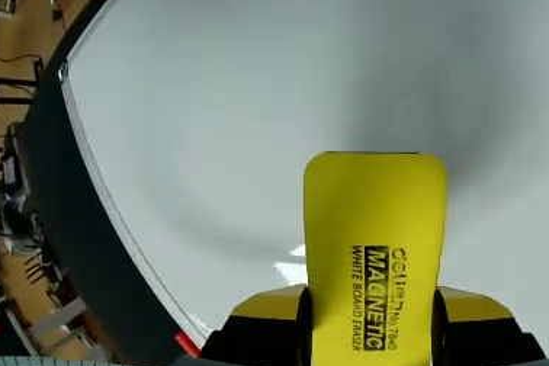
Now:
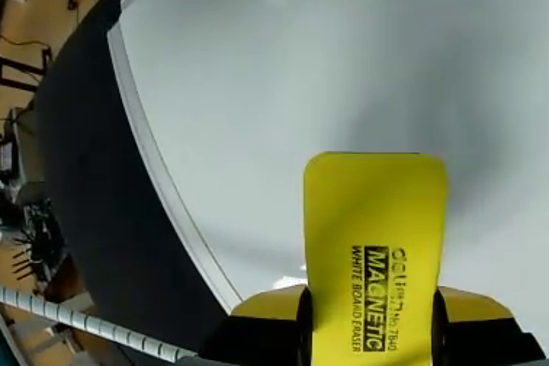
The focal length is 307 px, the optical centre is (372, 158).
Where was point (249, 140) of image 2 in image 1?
[161, 181]
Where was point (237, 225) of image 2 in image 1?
[164, 248]
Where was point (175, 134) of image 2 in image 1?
[115, 176]
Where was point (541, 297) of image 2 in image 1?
hidden
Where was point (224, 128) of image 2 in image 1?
[145, 172]
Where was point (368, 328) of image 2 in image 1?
moved
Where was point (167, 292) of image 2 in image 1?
[130, 297]
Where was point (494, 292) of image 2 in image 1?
hidden
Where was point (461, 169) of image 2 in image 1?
hidden
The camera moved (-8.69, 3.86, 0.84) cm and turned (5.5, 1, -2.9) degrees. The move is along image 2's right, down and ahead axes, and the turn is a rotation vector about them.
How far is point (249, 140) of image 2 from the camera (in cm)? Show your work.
Match in image 1: (161, 181)
Lens distortion: too large to triangulate
Estimated depth ≈ 17.7 cm
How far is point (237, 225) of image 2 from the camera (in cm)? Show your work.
Match in image 1: (164, 248)
Lens distortion: too large to triangulate
Estimated depth ≈ 17.6 cm
